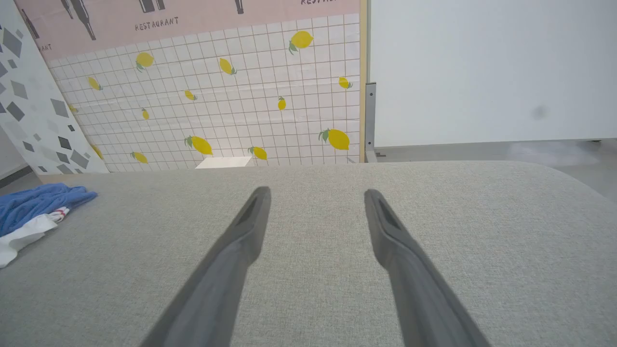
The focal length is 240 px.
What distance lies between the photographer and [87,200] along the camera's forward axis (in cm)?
41.1

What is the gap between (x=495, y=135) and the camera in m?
1.031

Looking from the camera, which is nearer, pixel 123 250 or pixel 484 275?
pixel 484 275

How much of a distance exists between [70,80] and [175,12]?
590mm

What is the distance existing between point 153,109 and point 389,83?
97.9 centimetres

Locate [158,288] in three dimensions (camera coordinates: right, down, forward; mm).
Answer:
(-158, 122, 243)

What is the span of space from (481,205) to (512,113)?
960 millimetres

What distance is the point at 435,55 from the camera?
2.977 feet

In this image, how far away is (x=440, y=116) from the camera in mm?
1021

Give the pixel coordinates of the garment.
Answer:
(33, 207)

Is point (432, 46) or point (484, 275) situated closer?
point (484, 275)

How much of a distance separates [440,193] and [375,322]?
8.41 inches

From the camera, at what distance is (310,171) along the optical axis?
0.428m

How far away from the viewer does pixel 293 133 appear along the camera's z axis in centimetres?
94.3

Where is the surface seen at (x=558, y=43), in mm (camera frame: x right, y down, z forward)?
(913, -474, 831)

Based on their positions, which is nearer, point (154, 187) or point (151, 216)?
point (151, 216)

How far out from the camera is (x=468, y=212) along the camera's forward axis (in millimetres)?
296

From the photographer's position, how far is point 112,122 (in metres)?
1.019
